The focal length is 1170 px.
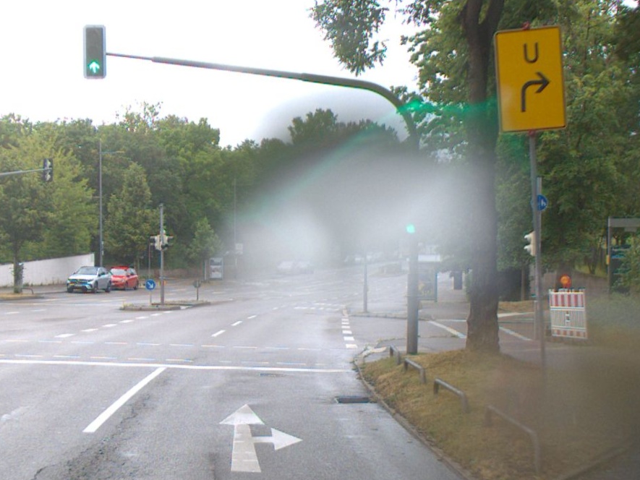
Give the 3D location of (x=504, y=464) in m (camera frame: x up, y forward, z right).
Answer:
(-1.69, 9.30, 1.45)

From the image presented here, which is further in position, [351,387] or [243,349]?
[243,349]

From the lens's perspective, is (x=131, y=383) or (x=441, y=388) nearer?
(x=441, y=388)

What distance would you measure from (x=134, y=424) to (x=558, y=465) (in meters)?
4.83

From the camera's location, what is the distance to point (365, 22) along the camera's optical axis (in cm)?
2099

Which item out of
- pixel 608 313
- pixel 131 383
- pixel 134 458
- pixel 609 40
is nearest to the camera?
pixel 134 458

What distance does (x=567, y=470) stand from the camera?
915cm

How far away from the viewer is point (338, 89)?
23160 millimetres

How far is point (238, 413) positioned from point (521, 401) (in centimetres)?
346

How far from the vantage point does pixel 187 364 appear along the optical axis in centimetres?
2039

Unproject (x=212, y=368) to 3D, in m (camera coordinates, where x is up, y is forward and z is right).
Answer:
(-2.08, 19.72, -1.83)

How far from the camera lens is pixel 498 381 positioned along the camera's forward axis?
1457 cm

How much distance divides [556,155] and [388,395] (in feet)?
102

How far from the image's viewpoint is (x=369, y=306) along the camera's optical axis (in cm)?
4950

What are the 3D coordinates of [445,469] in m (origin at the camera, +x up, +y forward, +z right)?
(-1.85, 9.96, 1.06)

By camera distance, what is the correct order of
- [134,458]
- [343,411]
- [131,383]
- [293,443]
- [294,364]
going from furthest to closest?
[294,364], [131,383], [343,411], [293,443], [134,458]

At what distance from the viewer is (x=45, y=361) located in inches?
788

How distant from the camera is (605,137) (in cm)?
4296

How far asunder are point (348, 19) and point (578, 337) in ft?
27.9

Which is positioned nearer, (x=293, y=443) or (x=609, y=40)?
(x=293, y=443)

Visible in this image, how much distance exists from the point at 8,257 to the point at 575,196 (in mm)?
44037

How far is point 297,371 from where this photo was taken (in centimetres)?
1960

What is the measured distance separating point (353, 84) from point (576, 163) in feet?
73.0
